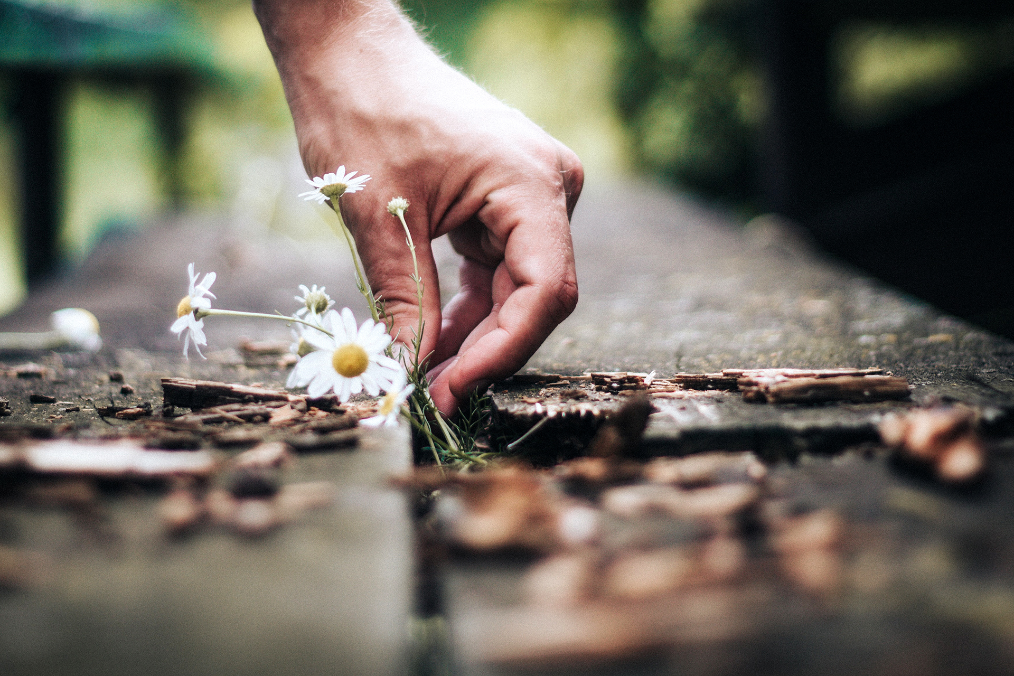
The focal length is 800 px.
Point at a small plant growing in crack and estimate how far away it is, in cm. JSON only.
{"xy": [359, 345], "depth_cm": 24.5}
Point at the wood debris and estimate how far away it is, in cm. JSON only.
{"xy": [114, 459], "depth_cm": 19.9}
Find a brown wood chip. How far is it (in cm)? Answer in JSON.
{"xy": [828, 389], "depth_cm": 25.2}
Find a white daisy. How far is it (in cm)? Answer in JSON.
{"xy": [346, 359], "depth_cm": 24.5}
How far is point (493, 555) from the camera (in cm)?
17.3
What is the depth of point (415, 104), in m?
0.290
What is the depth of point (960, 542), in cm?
16.9
